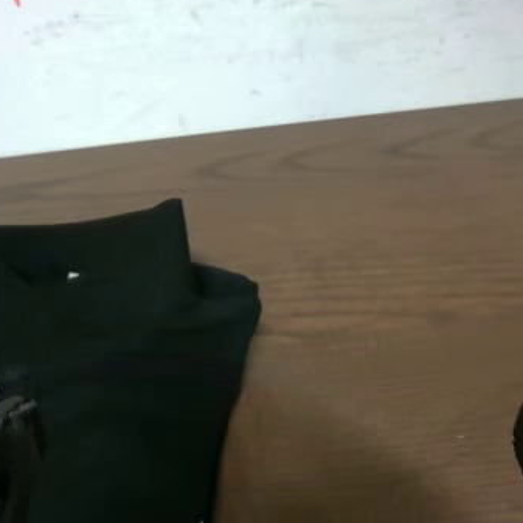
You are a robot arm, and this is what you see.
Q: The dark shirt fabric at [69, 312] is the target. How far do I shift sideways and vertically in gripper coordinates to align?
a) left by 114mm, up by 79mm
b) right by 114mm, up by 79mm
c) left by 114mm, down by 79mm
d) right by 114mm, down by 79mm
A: c)
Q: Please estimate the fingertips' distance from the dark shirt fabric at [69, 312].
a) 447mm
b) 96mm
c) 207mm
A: c)
